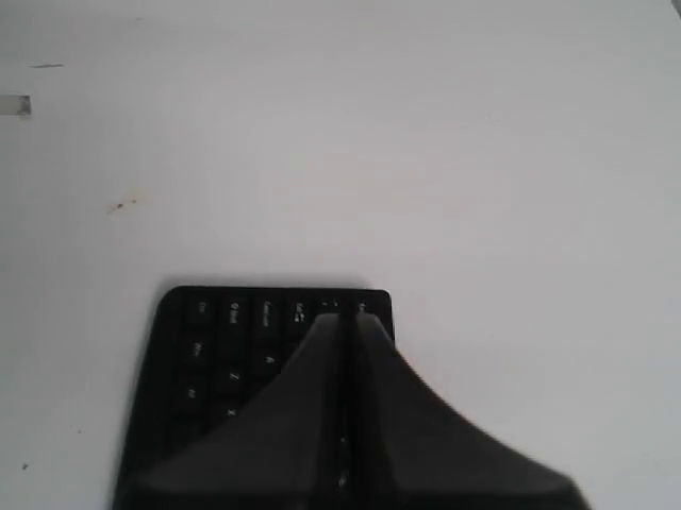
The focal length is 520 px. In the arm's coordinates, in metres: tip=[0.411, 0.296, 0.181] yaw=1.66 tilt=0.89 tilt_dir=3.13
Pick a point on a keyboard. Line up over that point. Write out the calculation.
Keyboard: pixel (223, 340)
Going straight down, the gripper lands at: (291, 474)
Error right in the image ≈ -0.043 m
Error up in the image ≈ 0.067 m
Image right, in the arm's axes = (cos(yaw), sin(yaw)) = (cos(1.66), sin(1.66)) = (-0.089, 0.996)
Image up, in the arm's axes = (-sin(yaw), cos(yaw)) = (-0.996, -0.089)
Move = error right * image right + error up * image up = -0.043 * (-0.089, 0.996) + 0.067 * (-0.996, -0.089) = (-0.063, -0.049) m
New position = tip + move = (0.411, 0.296) + (-0.063, -0.049) = (0.348, 0.247) m
Length of the move = sqrt((-0.063)^2 + (-0.049)^2) = 0.080 m
Lined up before the move (within 0.02 m)? 0.080 >= 0.02, so no
